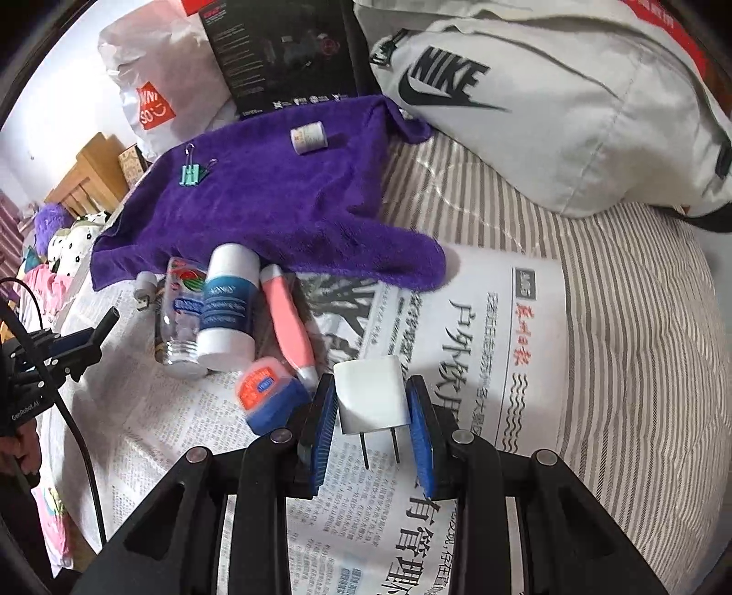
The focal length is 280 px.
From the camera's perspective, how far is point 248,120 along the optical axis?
266mm

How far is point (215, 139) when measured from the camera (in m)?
0.28

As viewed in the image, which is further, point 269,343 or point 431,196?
point 431,196

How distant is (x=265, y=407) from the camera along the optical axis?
0.12m

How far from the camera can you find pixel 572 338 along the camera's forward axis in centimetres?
13.8

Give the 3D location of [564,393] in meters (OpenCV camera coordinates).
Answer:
(0.104, 0.044, 0.122)

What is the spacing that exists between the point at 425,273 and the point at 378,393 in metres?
0.08

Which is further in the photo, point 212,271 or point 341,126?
point 341,126

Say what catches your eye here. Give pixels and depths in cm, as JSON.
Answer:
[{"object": "white-and-blue bottle", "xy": [229, 307], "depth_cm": 14.3}, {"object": "white plug adapter", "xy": [368, 394], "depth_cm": 9.8}]

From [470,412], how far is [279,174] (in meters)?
0.26

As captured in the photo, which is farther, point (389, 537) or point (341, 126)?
point (341, 126)

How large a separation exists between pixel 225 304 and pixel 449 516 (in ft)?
0.53

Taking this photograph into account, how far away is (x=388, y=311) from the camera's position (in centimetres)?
16.2

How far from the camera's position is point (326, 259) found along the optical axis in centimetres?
16.5

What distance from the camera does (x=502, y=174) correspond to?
7.94 inches

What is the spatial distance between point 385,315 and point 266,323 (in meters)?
0.08

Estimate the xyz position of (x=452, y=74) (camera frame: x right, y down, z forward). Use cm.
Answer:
(6.7, -19.8, 16.6)

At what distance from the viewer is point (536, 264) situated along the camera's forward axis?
149mm
